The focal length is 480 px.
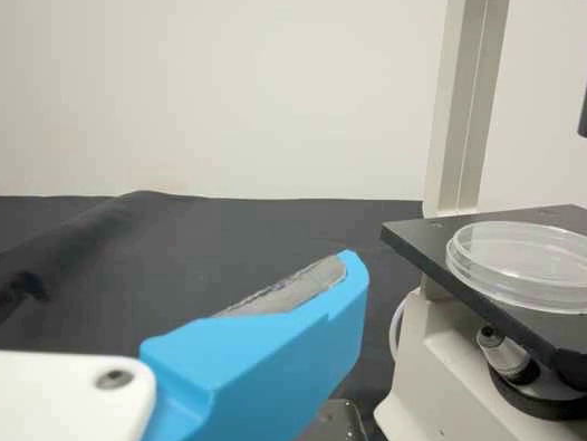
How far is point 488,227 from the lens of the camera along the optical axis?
0.317 metres

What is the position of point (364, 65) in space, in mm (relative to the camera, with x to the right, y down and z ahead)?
(127, -279, 865)

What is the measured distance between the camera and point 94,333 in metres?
0.530

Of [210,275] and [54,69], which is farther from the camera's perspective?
[54,69]

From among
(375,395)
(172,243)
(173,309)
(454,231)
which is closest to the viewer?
(454,231)

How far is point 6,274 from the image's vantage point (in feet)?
1.841

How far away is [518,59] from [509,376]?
2.299 feet

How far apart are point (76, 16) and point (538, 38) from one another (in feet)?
2.616

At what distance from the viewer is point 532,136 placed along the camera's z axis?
2.879 feet

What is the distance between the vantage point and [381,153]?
92.1cm

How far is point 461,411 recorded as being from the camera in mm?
329

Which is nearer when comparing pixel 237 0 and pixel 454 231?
pixel 454 231

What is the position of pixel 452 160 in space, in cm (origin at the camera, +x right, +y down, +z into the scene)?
(12.6, -4.8, 38.5)

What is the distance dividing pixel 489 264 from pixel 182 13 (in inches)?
29.78

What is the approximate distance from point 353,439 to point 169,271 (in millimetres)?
463

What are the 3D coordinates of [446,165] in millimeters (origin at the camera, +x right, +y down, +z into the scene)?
(122, -44, 385)

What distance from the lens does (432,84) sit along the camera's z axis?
0.873 metres

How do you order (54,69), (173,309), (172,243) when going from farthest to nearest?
1. (54,69)
2. (172,243)
3. (173,309)

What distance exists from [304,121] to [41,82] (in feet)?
1.598

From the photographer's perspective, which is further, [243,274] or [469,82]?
[243,274]

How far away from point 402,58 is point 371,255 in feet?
1.237

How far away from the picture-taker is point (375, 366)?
1.575 feet

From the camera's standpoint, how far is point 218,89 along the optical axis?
88.7cm
